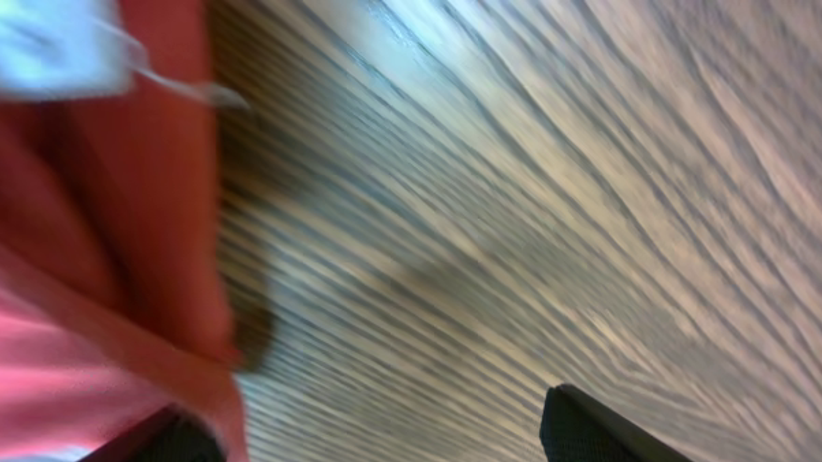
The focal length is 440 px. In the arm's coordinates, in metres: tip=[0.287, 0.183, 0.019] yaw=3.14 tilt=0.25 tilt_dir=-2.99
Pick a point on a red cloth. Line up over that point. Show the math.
Red cloth: pixel (94, 323)
Where the gripper would land: (361, 335)
Gap right in the image ≈ -0.060 m
Gap up in the image ≈ 0.016 m
Image right, in the arm's axes = (cos(yaw), sin(yaw)) = (cos(3.14), sin(3.14)) = (-1.000, 0.002)
Image up, in the arm's axes = (-sin(yaw), cos(yaw)) = (-0.002, -1.000)
Move = gap right · image right + gap up · image up = -0.060 · (-1.000, 0.002) + 0.016 · (-0.002, -1.000) = (0.060, -0.016) m
Target = tip + move = (0.287, 0.183) + (0.060, -0.016) = (0.347, 0.167) m
Length of the move = √(0.060² + (-0.016)²) = 0.062 m
Lined up before the move (within 0.02 m)? 0.062 ≥ 0.02, so no
